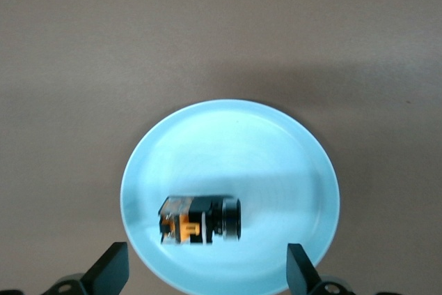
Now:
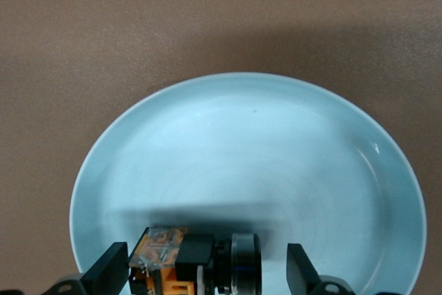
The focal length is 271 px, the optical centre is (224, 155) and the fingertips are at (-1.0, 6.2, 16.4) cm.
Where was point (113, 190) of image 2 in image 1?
[147, 171]
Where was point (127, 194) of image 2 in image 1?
[156, 173]
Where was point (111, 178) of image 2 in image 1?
[146, 164]
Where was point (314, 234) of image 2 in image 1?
[276, 200]
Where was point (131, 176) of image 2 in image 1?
[159, 161]
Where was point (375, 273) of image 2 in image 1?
[315, 226]
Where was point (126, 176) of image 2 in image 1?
[156, 161]
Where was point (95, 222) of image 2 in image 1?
[135, 192]
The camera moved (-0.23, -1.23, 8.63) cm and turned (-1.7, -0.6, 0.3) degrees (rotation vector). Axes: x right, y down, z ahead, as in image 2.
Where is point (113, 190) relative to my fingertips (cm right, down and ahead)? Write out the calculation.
In image 1: (147, 171)
Lens distortion: small
Without the rotation = (147, 171) rotated by (1.7, 0.6, -0.3) degrees = (150, 163)
Shift in x = 150 - 113 = 37 px
Pixels from centre = 150 - 224 = -74 px
Depth = (focal length * move right - pixels from centre * move ahead) / shift = (271 * (-0.23) - (-74) * 8.63) / 37 = (-62.33 - (-638.62)) / 37 = 576.29 / 37 = 15.6 cm
Right of the camera = (x - centre x) * depth / focal length = (113 - 224) * 15.6 / 271 = -6.4 cm
Down from the camera = (y - centre y) * depth / focal length = (190 - 155) * 15.6 / 271 = 2.0 cm
Offset = (right, down, depth) - fingertips = (-6.4, 2.0, 15.6) - (-1.0, 6.2, 16.4) = (-5.4, -4.2, -0.8) cm
Is that point where the fingertips would close? no
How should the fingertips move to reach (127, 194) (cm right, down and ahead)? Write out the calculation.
In image 1: (156, 173)
Lens distortion: small
Without the rotation = (156, 173) rotated by (1.7, 0.6, -0.3) degrees = (159, 165)
Shift in x = 159 - 127 = 32 px
Pixels from centre = 159 - 224 = -65 px
Depth = (focal length * move right - pixels from centre * move ahead) / shift = (271 * (-0.23) - (-65) * 8.63) / 32 = (-62.33 - (-560.95)) / 32 = 498.62 / 32 = 15.6 cm
Right of the camera = (x - centre x) * depth / focal length = (127 - 224) * 15.6 / 271 = -5.6 cm
Down from the camera = (y - centre y) * depth / focal length = (194 - 155) * 15.6 / 271 = 2.2 cm
Offset = (right, down, depth) - fingertips = (-5.6, 2.2, 15.6) - (-1.0, 6.2, 16.4) = (-4.6, -4.0, -0.8) cm
Is that point where the fingertips would close? no
